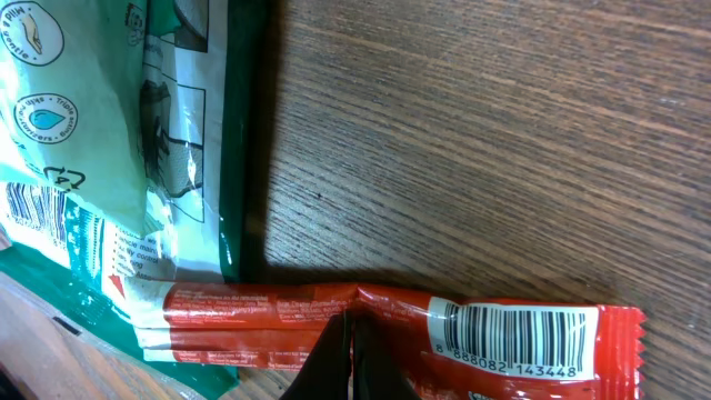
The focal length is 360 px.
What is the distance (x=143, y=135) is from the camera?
0.351 feet

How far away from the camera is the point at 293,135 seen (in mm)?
101

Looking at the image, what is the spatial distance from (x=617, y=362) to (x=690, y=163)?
3.9cm

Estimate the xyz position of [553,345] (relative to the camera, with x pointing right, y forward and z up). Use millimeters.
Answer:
(40, 71, -29)

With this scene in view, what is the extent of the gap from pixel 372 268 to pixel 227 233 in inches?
1.78

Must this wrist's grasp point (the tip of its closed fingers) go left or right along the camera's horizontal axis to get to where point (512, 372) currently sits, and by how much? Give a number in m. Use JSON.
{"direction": "right", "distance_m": 0.033}

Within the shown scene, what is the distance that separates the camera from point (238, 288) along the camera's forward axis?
0.11m

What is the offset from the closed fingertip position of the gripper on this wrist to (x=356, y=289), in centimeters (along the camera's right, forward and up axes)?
(0.1, 0.0, 1.1)

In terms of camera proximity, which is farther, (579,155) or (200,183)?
(200,183)

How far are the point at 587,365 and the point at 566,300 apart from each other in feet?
0.04

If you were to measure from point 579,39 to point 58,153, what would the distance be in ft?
0.40

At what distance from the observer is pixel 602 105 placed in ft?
0.22

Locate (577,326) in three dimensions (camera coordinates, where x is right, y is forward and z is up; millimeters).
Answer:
(44, 69, -25)

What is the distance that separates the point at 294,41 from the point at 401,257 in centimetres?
6.3

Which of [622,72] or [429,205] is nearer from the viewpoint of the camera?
[622,72]

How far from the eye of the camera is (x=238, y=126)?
0.324ft

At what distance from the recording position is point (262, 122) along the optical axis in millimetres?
106

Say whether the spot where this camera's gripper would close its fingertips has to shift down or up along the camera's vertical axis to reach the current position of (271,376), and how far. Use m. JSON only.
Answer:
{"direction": "down", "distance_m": 0.028}

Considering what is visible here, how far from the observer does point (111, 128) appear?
0.10 metres

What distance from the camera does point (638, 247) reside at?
68mm

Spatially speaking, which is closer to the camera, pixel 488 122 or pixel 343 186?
pixel 488 122

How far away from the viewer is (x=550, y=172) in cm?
7.3

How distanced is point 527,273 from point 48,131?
11.7 cm

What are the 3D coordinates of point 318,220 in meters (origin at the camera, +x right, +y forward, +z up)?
(-0.010, 0.103, -0.006)

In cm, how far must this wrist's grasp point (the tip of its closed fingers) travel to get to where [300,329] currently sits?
1.5
